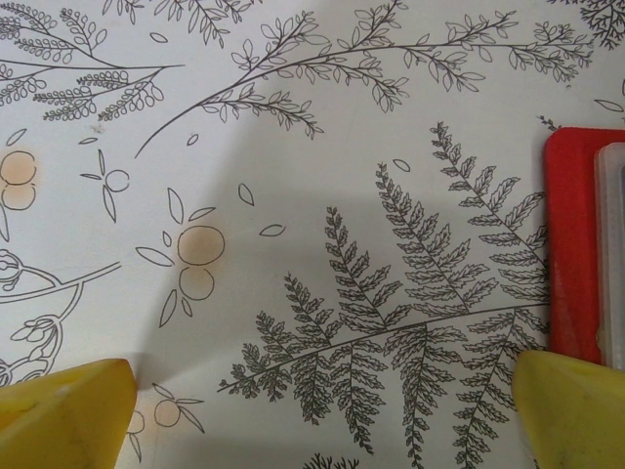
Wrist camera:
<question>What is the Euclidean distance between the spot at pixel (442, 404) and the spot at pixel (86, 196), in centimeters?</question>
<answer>approximately 10.9 centimeters</answer>
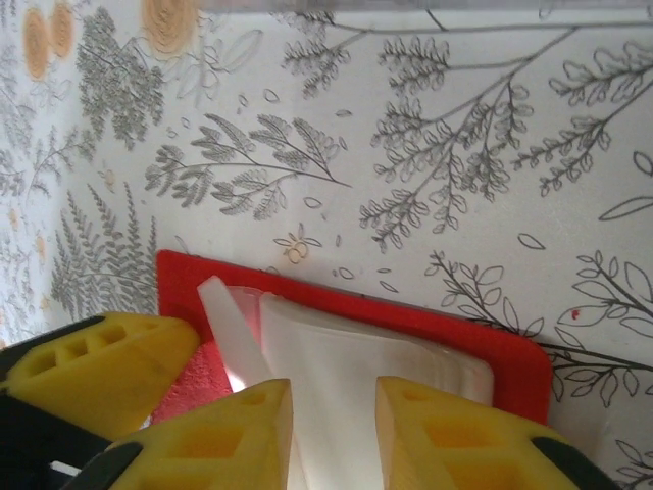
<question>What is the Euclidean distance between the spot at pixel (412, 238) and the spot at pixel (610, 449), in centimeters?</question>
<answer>approximately 6.0 centimeters</answer>
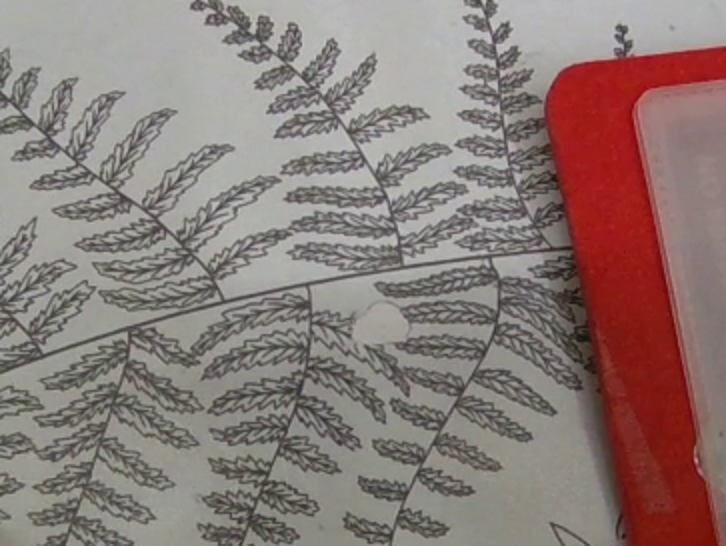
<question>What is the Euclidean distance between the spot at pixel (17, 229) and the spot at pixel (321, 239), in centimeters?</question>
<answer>approximately 4.2 centimeters</answer>
